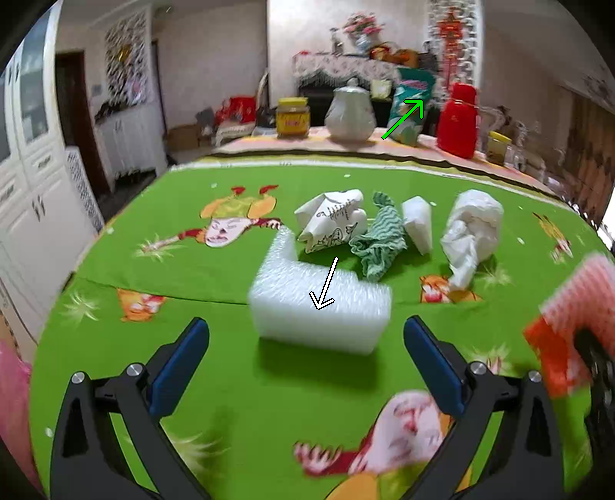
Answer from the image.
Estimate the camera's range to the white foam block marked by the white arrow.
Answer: ~130 millimetres
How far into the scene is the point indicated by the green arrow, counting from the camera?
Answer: ~494 millimetres
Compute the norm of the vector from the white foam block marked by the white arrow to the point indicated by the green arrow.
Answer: ~650 millimetres
